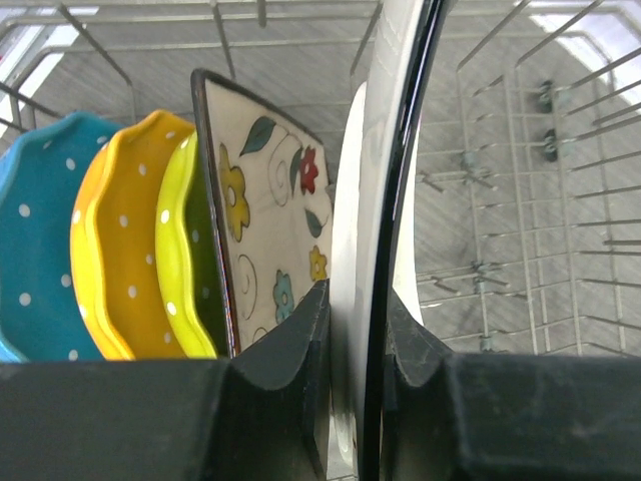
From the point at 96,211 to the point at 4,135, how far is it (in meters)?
0.269

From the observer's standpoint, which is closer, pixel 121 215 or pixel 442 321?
pixel 121 215

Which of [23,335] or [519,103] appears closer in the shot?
[23,335]

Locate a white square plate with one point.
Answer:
(386,149)

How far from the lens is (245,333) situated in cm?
21.9

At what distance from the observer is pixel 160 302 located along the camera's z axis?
0.281 metres

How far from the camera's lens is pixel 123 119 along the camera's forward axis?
0.421 metres

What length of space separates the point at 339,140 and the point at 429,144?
0.315 feet

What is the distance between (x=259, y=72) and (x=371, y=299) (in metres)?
0.385

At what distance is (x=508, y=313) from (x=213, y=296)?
13.77 inches

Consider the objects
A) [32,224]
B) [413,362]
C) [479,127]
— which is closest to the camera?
[413,362]

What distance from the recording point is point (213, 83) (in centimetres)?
20.6

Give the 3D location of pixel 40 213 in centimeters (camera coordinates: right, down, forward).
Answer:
(-15.9, -1.5, 26.0)

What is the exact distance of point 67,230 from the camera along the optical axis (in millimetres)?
274

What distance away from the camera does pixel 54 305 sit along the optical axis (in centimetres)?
25.8

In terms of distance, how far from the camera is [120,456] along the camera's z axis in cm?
3.1

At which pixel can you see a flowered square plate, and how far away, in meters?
(269, 209), 0.279 meters

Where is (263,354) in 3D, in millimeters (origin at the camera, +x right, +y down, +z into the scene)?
(-11, 23, 87)

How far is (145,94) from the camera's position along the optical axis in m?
0.422
